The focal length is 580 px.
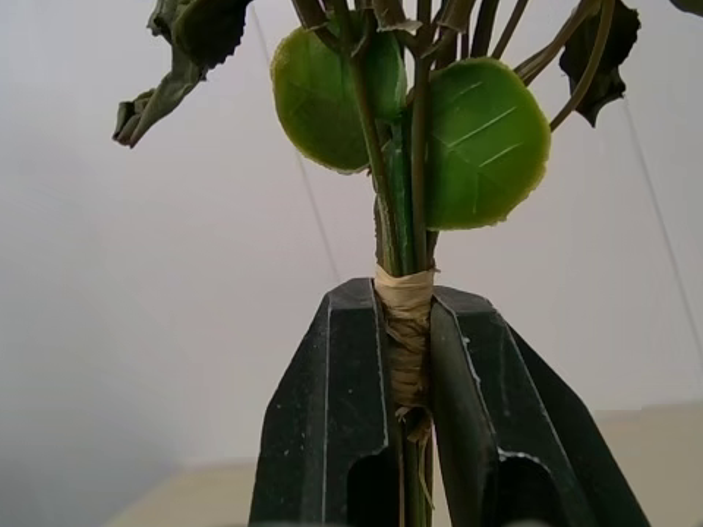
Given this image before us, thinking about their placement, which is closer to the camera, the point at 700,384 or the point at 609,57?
the point at 609,57

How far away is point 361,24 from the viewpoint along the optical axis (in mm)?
84

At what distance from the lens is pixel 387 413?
62 millimetres

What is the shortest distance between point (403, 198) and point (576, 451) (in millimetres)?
42

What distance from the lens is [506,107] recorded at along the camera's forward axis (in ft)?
0.27

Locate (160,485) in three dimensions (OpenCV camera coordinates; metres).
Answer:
(-0.303, 0.353, 0.927)

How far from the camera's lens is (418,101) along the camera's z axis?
0.277 feet

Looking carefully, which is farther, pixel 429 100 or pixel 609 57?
pixel 609 57

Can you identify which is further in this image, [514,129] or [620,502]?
[514,129]

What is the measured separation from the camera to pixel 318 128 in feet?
0.29

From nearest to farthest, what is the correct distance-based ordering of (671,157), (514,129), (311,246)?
(514,129), (671,157), (311,246)

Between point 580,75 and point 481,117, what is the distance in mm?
41

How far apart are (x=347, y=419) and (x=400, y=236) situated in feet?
0.11

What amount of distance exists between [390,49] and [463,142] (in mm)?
18

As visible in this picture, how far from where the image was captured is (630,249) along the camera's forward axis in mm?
618

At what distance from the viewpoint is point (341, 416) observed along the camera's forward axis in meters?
0.06

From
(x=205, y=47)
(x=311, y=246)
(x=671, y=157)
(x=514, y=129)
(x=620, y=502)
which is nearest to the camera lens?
(x=620, y=502)

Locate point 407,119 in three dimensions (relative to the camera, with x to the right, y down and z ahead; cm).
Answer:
(0.9, -2.2, 8.6)

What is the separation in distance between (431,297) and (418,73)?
1.35 inches

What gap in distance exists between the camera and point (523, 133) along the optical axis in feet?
0.27

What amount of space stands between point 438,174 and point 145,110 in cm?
6.2

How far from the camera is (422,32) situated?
0.280 feet

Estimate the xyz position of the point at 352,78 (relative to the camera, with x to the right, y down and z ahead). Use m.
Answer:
(0.000, -0.028, 0.086)
